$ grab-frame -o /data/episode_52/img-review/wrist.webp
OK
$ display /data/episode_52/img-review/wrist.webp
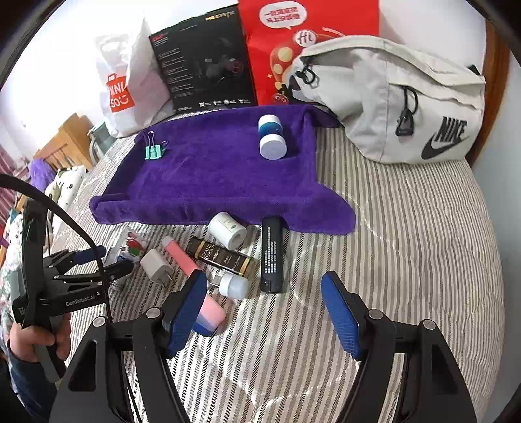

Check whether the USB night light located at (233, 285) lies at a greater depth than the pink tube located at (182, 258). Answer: no
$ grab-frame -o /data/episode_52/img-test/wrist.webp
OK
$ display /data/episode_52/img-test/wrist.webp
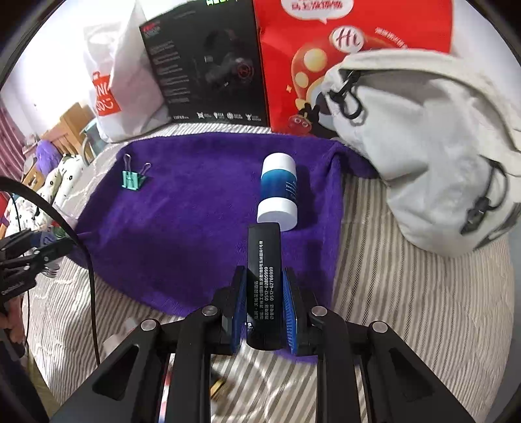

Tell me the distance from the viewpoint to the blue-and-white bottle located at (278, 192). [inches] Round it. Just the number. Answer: 7
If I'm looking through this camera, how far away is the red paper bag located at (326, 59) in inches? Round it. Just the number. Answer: 6
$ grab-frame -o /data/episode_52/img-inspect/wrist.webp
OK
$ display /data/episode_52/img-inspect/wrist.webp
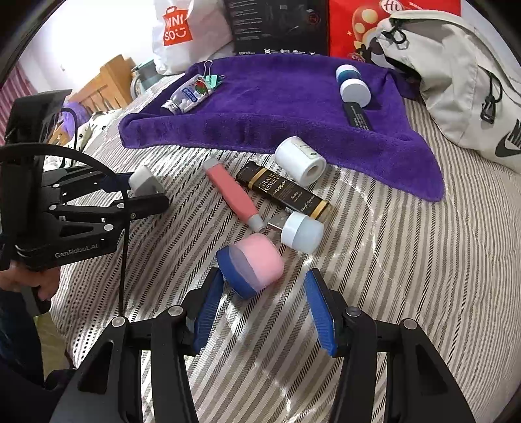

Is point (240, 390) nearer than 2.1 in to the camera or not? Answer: no
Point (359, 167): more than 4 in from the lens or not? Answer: yes
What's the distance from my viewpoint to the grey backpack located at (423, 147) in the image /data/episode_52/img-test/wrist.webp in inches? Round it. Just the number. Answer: 4
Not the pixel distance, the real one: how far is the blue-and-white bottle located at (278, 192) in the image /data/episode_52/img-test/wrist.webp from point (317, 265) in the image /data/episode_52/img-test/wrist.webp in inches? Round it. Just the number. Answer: 3
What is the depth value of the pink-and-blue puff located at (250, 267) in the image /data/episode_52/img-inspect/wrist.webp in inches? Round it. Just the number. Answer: 4
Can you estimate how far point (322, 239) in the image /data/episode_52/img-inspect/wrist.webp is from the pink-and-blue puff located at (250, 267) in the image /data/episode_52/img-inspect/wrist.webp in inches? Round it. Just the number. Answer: 2
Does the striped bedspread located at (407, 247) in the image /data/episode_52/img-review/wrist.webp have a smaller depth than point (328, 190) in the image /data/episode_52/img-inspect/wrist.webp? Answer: no
